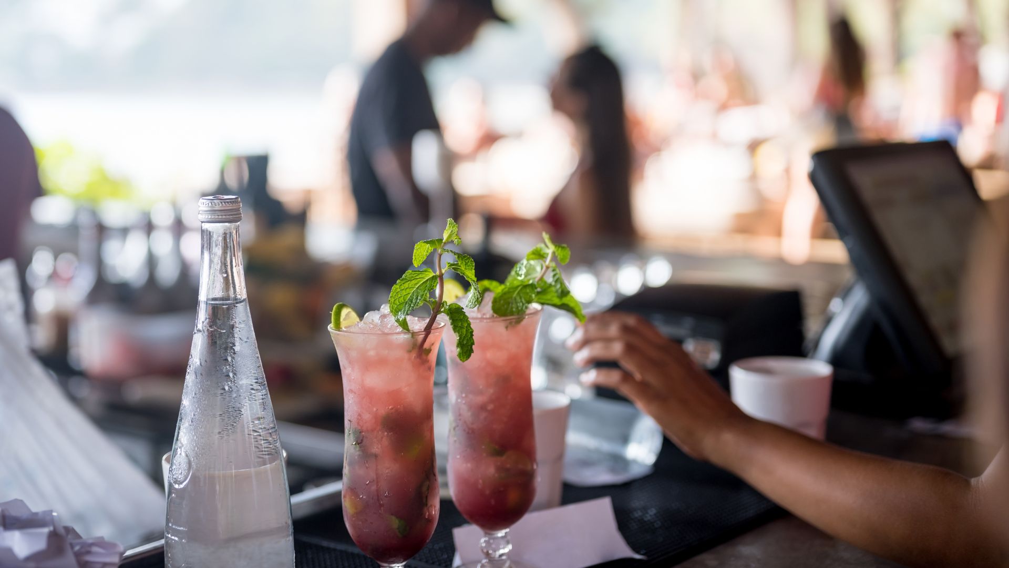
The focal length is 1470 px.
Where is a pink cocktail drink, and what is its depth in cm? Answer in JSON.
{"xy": [389, 438], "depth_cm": 97.7}
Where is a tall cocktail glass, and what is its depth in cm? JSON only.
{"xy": [492, 428], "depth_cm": 104.0}
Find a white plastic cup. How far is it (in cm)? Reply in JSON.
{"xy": [549, 446], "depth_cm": 117.3}
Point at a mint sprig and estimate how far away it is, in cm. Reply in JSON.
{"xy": [435, 284], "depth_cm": 96.7}
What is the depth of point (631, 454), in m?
1.34
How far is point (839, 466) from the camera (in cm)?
113.5
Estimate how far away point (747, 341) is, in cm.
145.5
